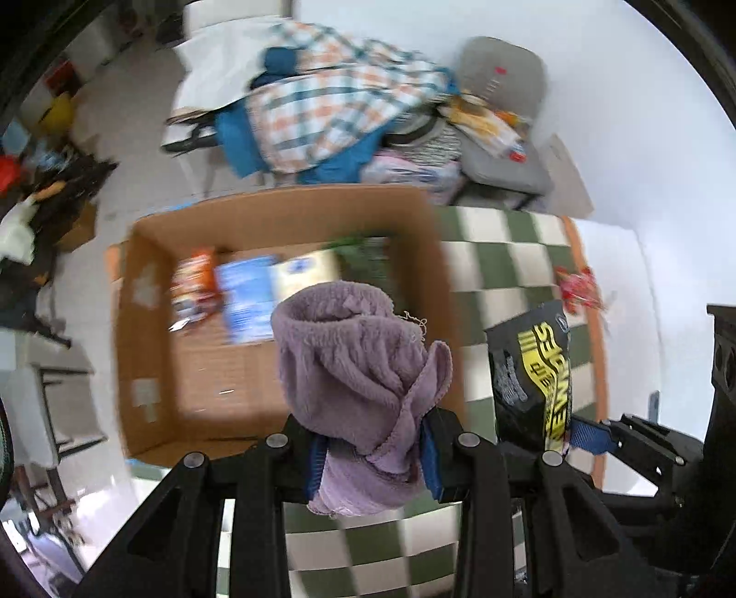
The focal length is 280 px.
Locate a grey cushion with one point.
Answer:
(501, 74)

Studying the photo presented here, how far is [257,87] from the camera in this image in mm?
570

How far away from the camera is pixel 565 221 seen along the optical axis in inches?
17.32

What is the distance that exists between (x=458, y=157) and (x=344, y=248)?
2.491ft

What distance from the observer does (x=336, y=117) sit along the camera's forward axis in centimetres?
63.3

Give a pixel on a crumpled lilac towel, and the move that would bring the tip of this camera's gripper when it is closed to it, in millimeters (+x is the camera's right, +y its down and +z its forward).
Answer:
[358, 368], offset (-3, -17, -43)

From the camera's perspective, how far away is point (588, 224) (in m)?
0.46

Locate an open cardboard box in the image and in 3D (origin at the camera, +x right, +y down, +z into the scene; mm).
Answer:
(151, 414), at (-241, 112, 227)

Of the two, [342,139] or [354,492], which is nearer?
[354,492]

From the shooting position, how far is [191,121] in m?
0.64

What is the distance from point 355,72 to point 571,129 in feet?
2.60

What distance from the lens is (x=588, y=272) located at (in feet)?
1.33

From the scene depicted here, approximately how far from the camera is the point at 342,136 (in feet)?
2.23

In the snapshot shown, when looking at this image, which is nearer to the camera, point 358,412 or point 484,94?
point 358,412

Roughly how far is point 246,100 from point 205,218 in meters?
0.63

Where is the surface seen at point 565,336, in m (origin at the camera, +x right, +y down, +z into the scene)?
(0.109, 0.013, 0.131)

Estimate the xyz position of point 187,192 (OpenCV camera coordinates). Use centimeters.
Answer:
(-87.1, -57.5, 104.9)

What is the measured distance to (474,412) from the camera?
1.125ft

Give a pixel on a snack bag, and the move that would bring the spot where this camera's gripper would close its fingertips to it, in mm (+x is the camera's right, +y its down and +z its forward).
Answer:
[192, 285], offset (-194, -64, 134)

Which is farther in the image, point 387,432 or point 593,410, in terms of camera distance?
point 593,410

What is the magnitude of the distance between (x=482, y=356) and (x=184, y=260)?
0.42 metres
